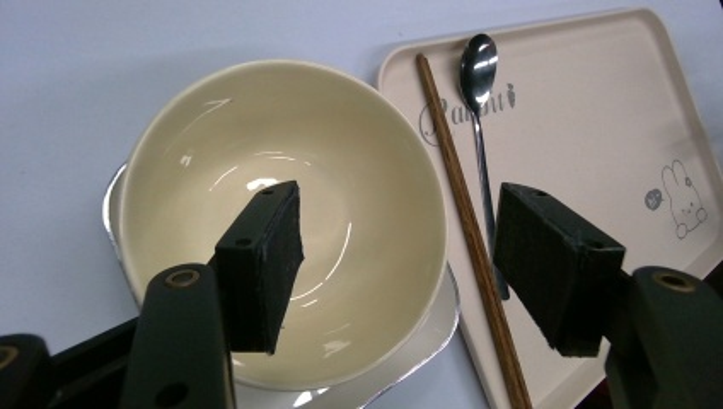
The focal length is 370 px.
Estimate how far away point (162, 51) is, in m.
0.186
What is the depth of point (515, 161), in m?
0.279
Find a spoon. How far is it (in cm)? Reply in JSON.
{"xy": [478, 67], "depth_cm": 25.6}
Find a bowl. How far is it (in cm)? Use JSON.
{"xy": [277, 121], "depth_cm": 16.8}
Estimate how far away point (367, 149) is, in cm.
17.7
